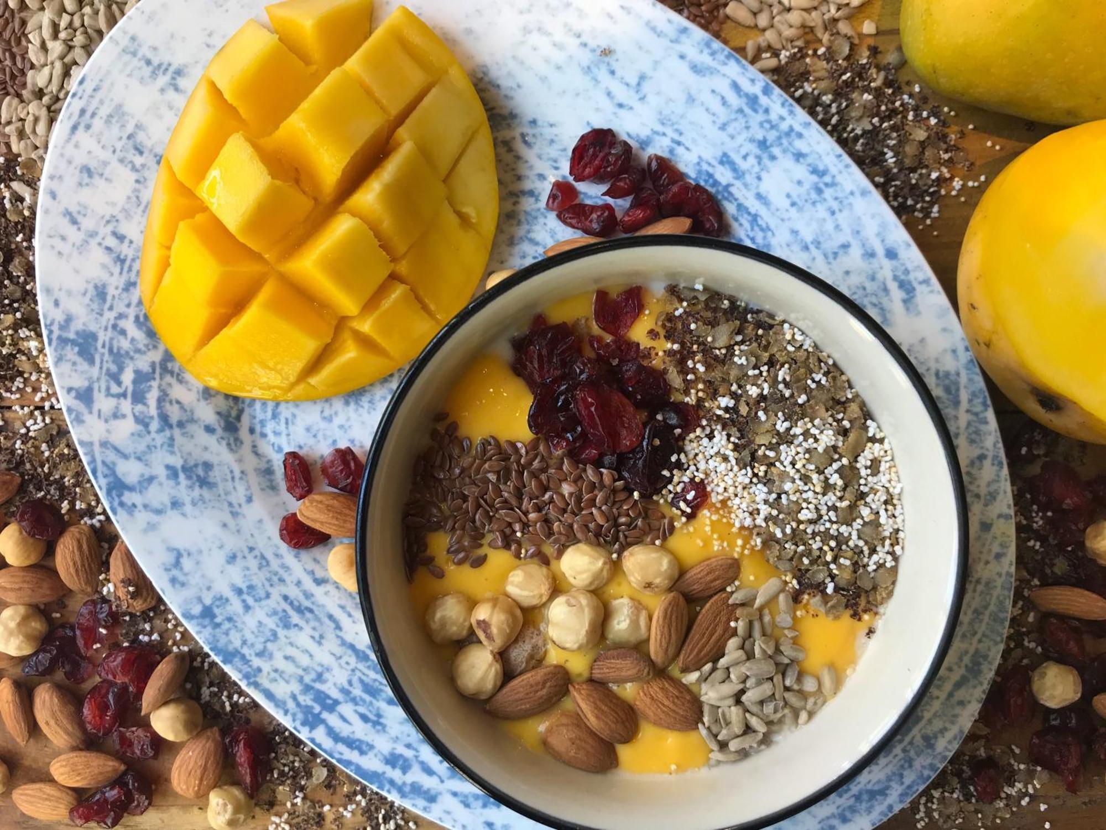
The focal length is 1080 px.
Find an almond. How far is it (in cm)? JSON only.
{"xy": [528, 693], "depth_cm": 26.3}
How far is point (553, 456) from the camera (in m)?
0.268
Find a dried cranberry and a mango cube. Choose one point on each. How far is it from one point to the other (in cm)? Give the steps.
Dried cranberry: at (249, 757), depth ≈ 29.1 cm
Mango cube: at (332, 135), depth ≈ 25.1 cm
Difference across the image ≈ 16.1 cm
Depth difference = 29.1 - 25.1 = 4.0 cm
Distance = √(difference across the image² + depth difference²) = √(16.1² + 4.0²) = 16.6 cm
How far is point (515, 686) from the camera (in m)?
0.263
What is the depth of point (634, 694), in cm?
26.6
